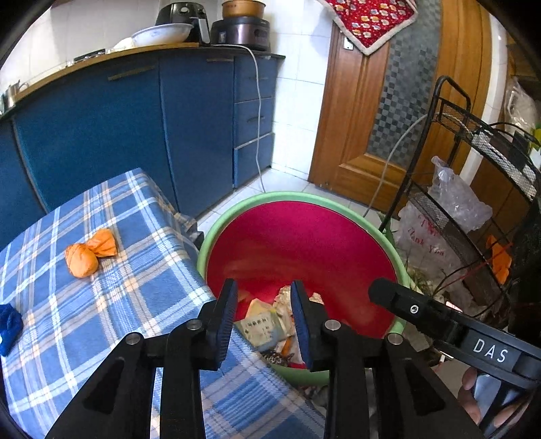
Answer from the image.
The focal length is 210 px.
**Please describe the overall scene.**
A black gripper extends over a table covered with a blue and white checked cloth, beside a large round container with a red interior and a green rim. Dark blue cabinets stand behind the table, with kitchen items on top of them. A wooden door with a patterned panel and a black metal rack holding plastic bags are on the right.

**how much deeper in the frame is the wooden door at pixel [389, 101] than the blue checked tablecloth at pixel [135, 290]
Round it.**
Approximately 60cm.

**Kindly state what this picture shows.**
The picture shows a black gripper in a kitchen area, in front of a cloth-covered table and a large round container with some items inside.

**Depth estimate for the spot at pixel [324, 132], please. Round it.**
Approximately 102cm.

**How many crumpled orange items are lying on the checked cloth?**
There is one crumpled orange item on the checked cloth.

